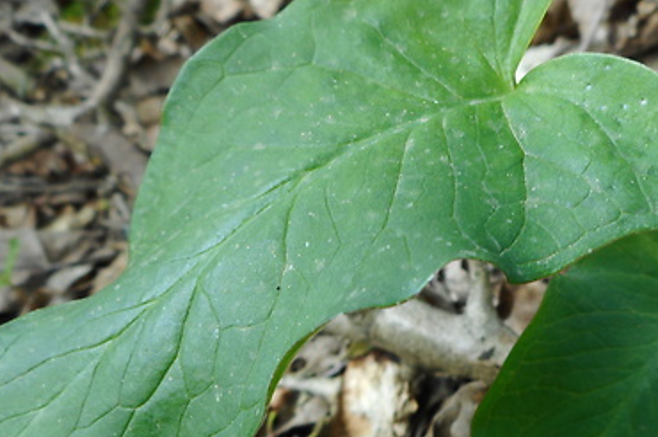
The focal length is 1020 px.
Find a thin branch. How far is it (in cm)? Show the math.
Location: (433, 336)
Endpoints: (331, 322), (511, 349)
Apparent size = sqrt((511 - 331)**2 + (349 - 322)**2) = 182 px
Actual size ~ 5.2 cm
Distance from the camera = focal length * actual size / apparent size = 1020 * 5.2 / 182 = 29.1 cm
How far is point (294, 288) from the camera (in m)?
0.21
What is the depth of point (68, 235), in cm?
39.2
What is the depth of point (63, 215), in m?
0.41
